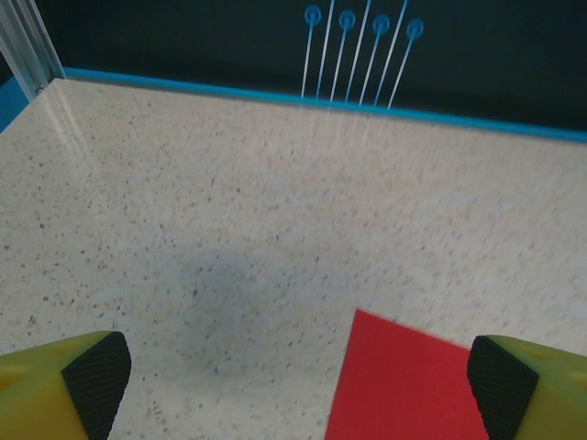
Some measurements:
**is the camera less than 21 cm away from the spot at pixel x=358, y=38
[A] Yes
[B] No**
B

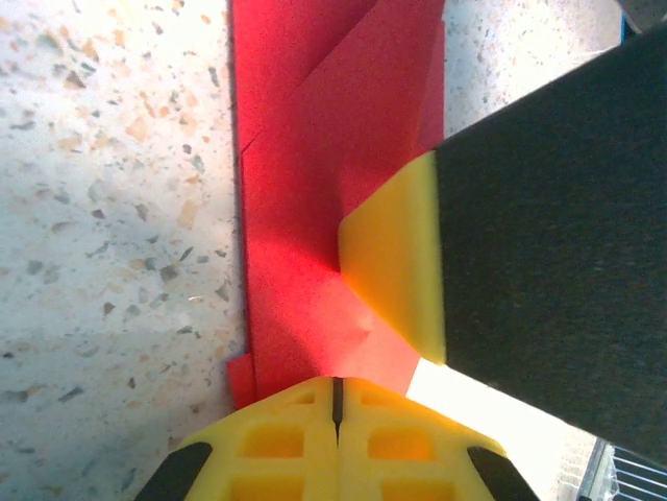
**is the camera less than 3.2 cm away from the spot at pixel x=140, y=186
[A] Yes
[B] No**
B

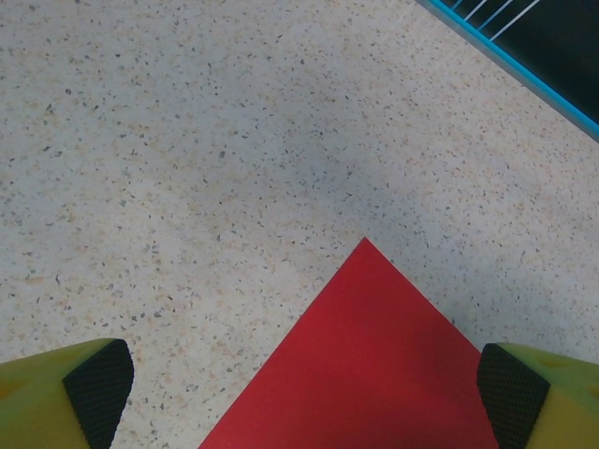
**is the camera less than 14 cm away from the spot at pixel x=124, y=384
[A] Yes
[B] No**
A

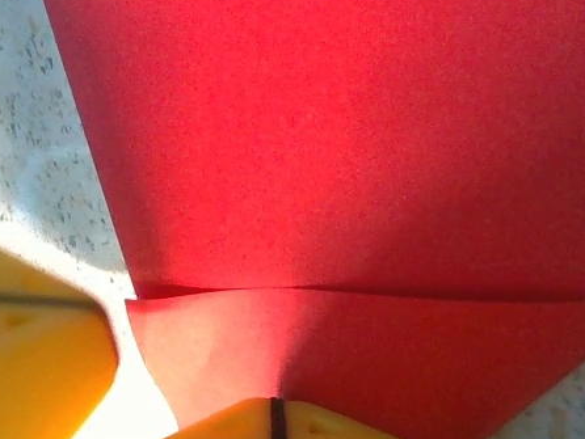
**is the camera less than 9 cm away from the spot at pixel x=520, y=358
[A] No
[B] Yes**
B

